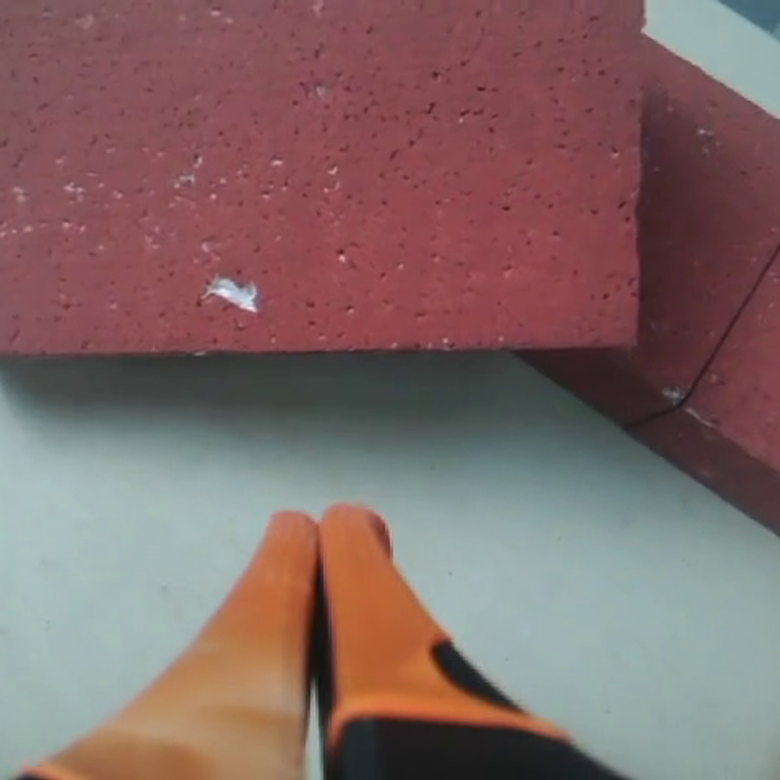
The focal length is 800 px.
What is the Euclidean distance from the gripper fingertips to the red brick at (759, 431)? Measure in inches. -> Close to 8.3 inches.
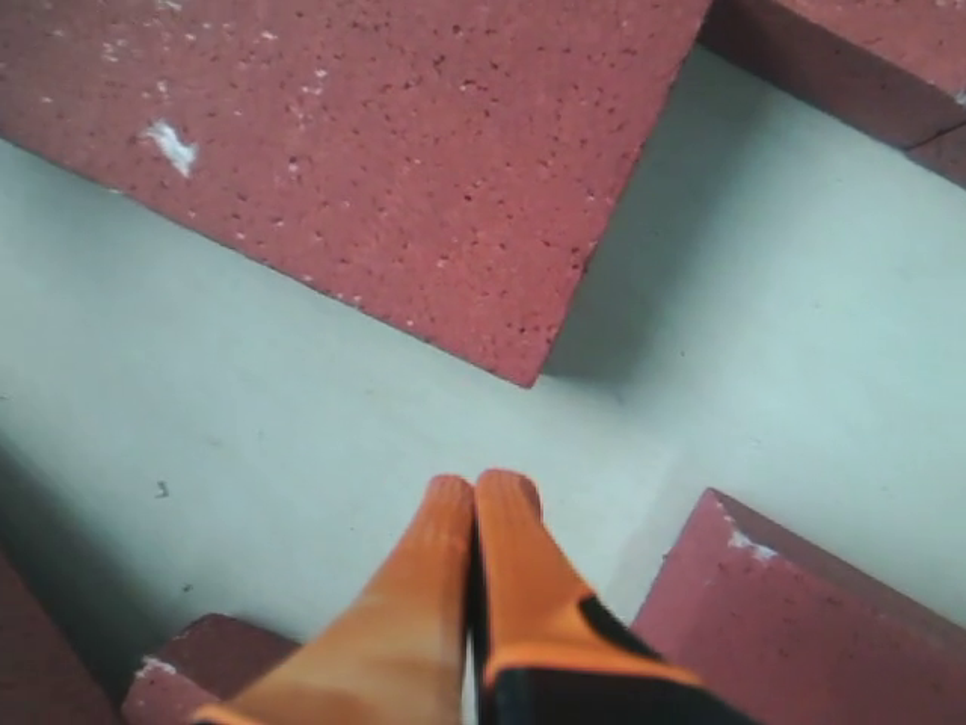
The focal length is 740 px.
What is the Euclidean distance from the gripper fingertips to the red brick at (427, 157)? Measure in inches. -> Close to 4.5 inches.
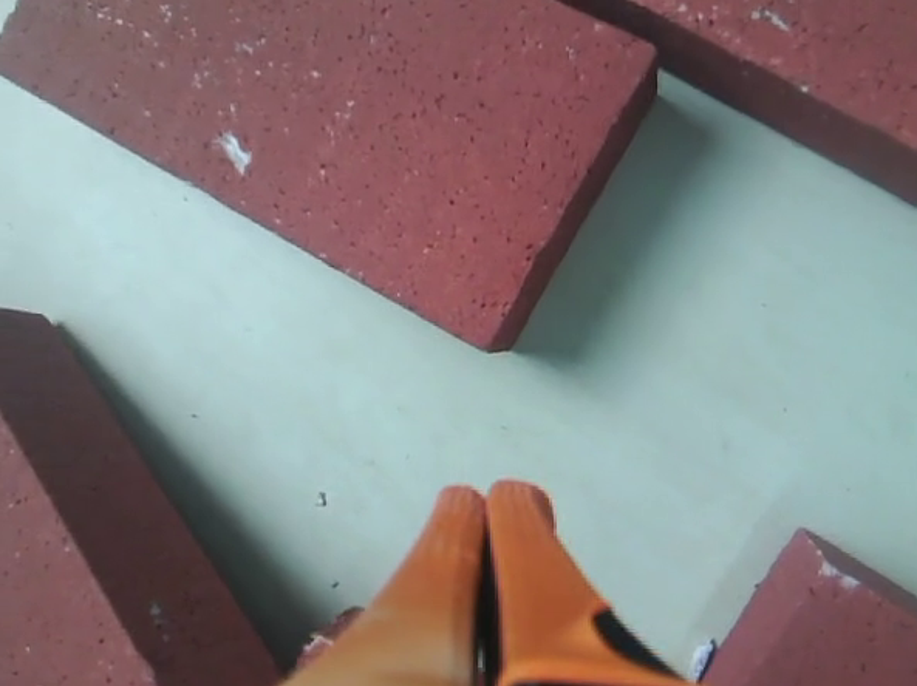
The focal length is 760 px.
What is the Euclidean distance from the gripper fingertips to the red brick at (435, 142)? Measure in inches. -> Close to 6.9 inches.
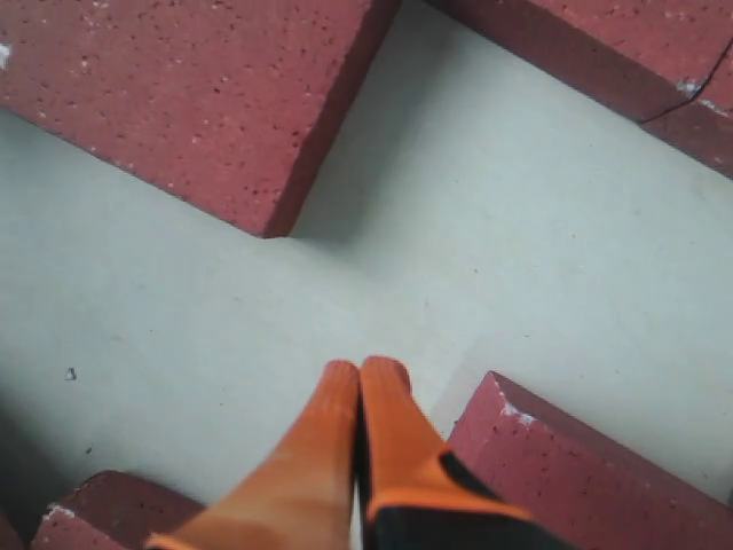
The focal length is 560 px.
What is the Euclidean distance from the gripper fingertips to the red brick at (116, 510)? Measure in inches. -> Close to 6.5 inches.
